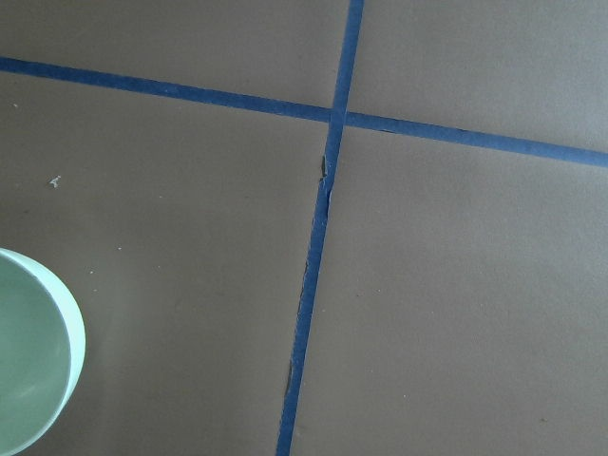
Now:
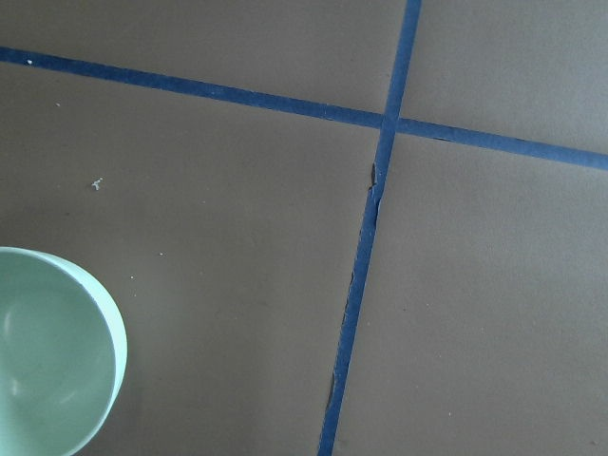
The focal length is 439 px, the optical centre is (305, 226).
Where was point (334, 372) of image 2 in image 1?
[292, 359]
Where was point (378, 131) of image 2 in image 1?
[327, 125]
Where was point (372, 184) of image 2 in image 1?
[323, 176]
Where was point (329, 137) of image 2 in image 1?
[280, 131]
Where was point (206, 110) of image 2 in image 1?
[160, 108]
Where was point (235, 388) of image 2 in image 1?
[195, 378]
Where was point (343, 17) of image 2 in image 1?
[290, 17]
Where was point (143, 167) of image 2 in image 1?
[100, 164]
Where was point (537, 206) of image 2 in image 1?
[480, 193]
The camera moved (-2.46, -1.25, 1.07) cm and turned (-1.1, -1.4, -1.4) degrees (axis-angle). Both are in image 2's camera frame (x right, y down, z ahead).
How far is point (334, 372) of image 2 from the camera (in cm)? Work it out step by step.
Same point in image 1: (292, 359)
Lens distortion: small
With the camera's turn undone = (292, 359) rotated by (1.1, 1.4, 1.4) degrees = (300, 350)
Disparity in x = 300 − 334 = -34 px
Pixels from centre = 300 − 305 = -5 px
Depth = (focal length × move right − pixels from centre × move ahead) ÷ disparity = (439 × (-2.46) − (-5) × 1.07) ÷ (-34) = (-1079.94 − (-5.35)) ÷ (-34) = -1074.59 ÷ (-34) = 31.6 cm
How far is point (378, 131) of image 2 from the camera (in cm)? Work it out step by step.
Same point in image 1: (327, 125)
Lens distortion: small
With the camera's turn undone = (327, 125) rotated by (1.1, 1.4, 1.4) degrees = (340, 117)
Disparity in x = 340 − 378 = -38 px
Pixels from centre = 340 − 305 = 35 px
Depth = (focal length × move right − pixels from centre × move ahead) ÷ disparity = (439 × (-2.46) − 35 × 1.07) ÷ (-38) = (-1079.94 − 37.45) ÷ (-38) = -1117.39 ÷ (-38) = 29.4 cm
